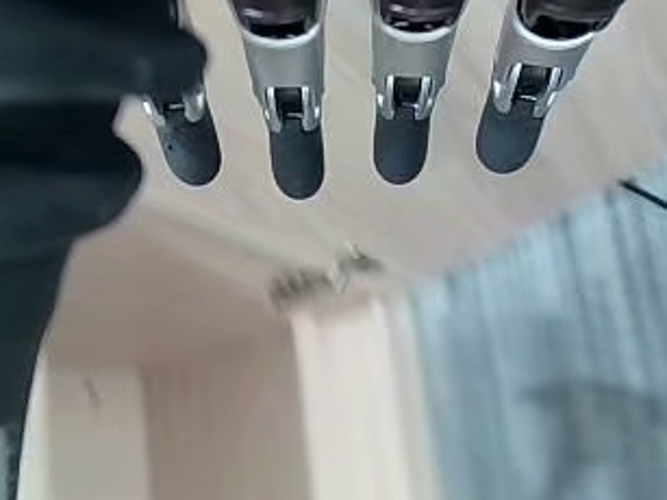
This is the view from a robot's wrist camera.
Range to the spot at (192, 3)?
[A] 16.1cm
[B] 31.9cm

[B] 31.9cm

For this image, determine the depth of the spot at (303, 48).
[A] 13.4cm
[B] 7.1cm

[A] 13.4cm

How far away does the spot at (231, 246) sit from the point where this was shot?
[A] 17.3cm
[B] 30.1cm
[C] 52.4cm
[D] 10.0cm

[C] 52.4cm

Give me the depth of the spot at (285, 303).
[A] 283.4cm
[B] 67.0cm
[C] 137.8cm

[B] 67.0cm

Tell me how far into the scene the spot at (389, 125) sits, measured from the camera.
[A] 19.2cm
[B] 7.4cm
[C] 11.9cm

[A] 19.2cm

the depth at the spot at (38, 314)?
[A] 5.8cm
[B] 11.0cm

[A] 5.8cm

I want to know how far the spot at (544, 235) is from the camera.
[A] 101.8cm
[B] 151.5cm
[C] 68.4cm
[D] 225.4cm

[C] 68.4cm

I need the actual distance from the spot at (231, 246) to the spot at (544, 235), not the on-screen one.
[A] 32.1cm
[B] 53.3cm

[A] 32.1cm

